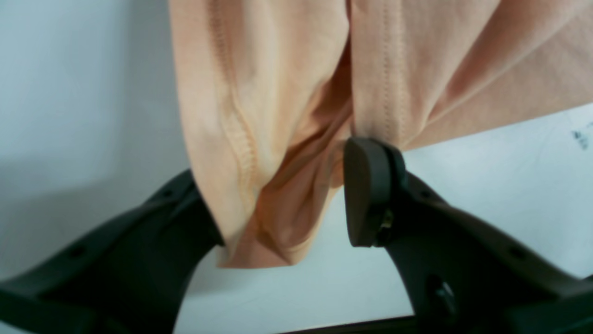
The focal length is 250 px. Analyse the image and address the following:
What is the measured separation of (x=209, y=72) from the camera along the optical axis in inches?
3.66

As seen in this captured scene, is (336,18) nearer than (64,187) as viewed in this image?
Yes

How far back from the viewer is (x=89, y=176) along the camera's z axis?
0.16m

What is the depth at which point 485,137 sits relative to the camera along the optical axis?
13.3cm

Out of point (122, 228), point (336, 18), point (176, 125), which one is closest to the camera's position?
point (122, 228)

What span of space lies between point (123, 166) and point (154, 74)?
61mm

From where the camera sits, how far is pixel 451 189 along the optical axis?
0.480ft

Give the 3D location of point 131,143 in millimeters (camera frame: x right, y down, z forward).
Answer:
(-104, -16, 153)

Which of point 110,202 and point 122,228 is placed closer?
point 122,228

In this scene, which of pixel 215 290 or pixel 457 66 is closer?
pixel 457 66

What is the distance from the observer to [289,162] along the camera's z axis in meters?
0.12

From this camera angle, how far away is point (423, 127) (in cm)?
11.7

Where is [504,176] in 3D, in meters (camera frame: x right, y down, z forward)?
(0.115, 0.004, 0.142)

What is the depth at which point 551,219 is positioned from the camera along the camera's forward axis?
0.15 meters

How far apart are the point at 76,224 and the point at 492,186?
0.27 m

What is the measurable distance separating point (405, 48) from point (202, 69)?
0.275 feet

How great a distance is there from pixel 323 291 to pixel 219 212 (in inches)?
4.29

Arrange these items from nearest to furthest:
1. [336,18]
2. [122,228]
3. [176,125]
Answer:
[122,228] → [336,18] → [176,125]

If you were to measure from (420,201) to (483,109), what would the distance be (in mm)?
77

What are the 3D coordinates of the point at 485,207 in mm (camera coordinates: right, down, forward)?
(108, 22, 147)

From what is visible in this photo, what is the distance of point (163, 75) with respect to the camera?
0.14 meters

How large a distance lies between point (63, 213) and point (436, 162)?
24.3cm

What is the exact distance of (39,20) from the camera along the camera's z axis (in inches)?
5.58
